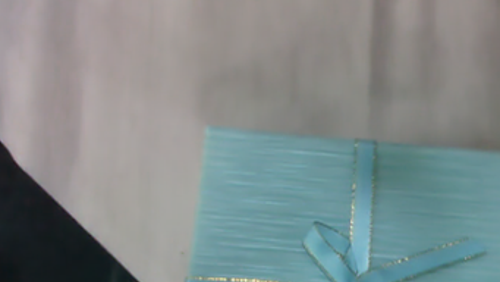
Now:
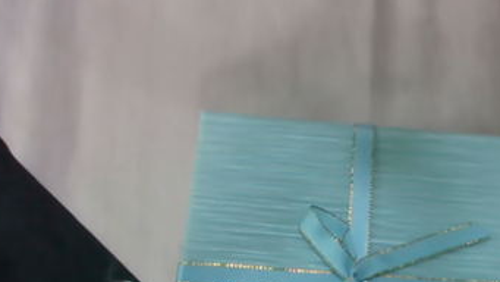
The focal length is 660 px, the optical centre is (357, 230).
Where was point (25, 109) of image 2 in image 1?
[27, 115]
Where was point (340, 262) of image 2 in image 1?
[342, 276]
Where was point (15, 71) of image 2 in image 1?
[16, 76]
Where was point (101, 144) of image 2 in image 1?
[103, 150]
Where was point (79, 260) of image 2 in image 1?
[84, 265]
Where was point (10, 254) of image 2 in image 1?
[15, 259]
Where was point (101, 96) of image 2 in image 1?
[103, 102]
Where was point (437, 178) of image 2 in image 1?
[436, 194]
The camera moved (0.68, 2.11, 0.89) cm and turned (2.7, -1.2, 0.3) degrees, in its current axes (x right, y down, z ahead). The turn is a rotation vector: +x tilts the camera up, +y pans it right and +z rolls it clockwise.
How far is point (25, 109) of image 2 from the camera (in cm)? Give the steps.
In image 1: (27, 115)
Lens distortion: small
Corrected for the turn = (27, 115) rotated by (-2.7, 1.2, -0.3) degrees = (46, 149)
Shift in y = 149 - 109 = 40 px
Pixels from centre = 149 - 230 = -81 px
Depth = (focal length × move down - pixels from centre × move ahead) / shift = (660 × 2.11 - (-81) × 0.89) / 40 = (1392.6 - (-72.09)) / 40 = 1464.69 / 40 = 36.6 cm
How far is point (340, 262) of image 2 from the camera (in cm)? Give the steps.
In image 1: (342, 276)
Lens distortion: small
Corrected for the turn = (342, 276) rotated by (-2.7, 1.2, -0.3) degrees = (356, 307)
Shift in y = 307 - 262 = 45 px
Pixels from centre = 307 - 230 = 77 px
Depth = (focal length × move down - pixels from centre × move ahead) / shift = (660 × 2.11 - 77 × 0.89) / 45 = (1392.6 - 68.53) / 45 = 1324.07 / 45 = 29.4 cm
